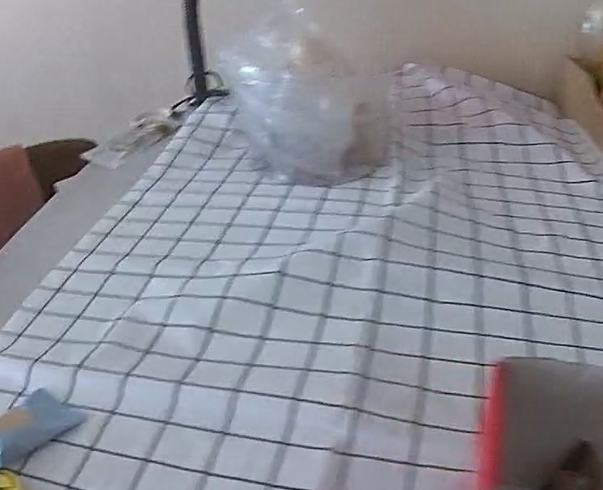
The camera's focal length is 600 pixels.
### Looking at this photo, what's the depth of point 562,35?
About 39.0 in

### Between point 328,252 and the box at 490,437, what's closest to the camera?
The box at 490,437

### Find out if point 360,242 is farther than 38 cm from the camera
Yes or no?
Yes

